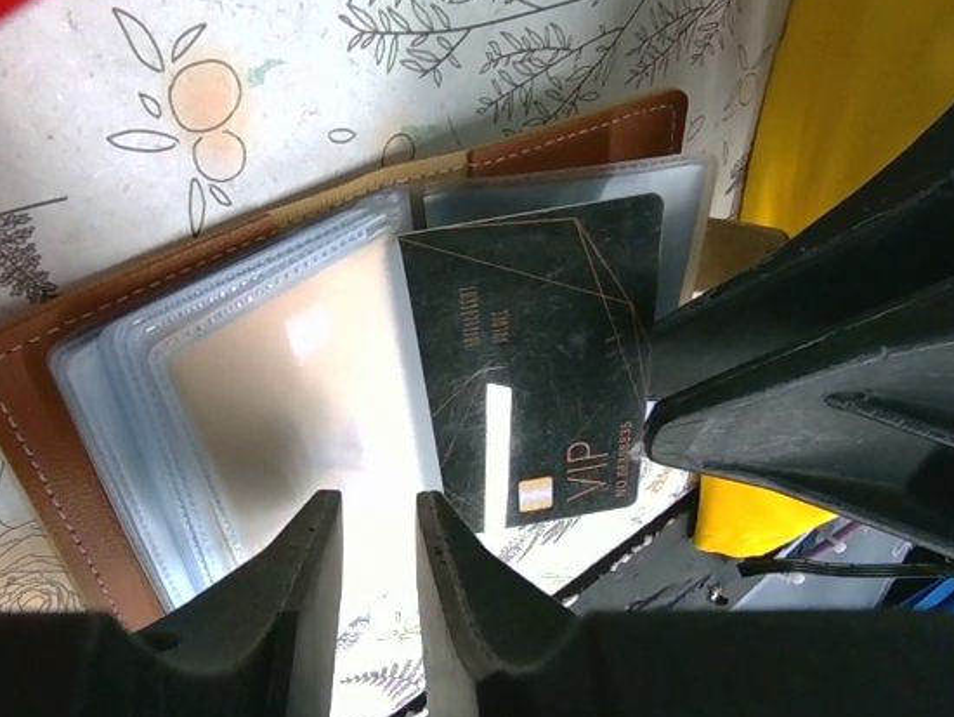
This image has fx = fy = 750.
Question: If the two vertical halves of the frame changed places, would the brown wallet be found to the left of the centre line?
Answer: Yes.

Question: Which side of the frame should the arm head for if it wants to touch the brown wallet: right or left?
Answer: Right.

